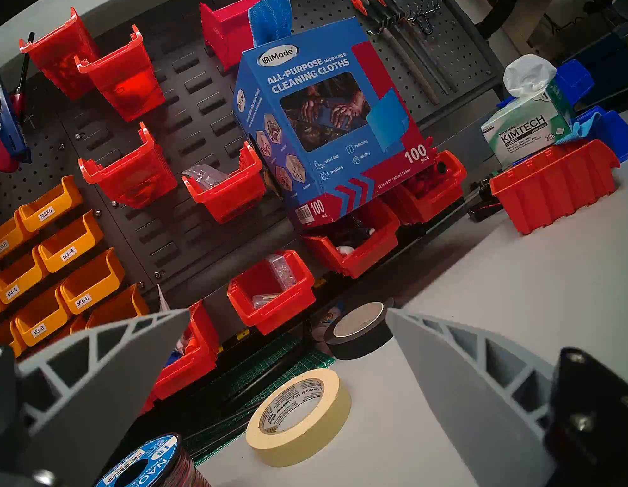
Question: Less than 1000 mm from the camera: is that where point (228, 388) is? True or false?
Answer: True.

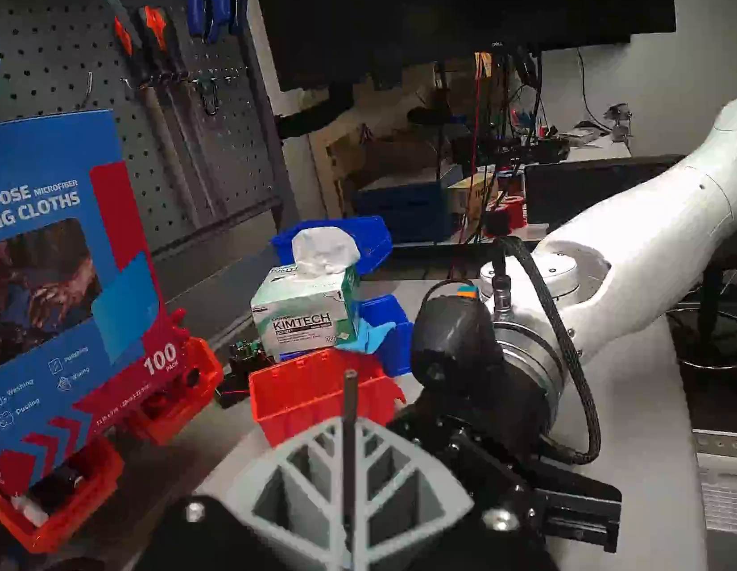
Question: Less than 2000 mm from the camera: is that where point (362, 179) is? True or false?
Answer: True.

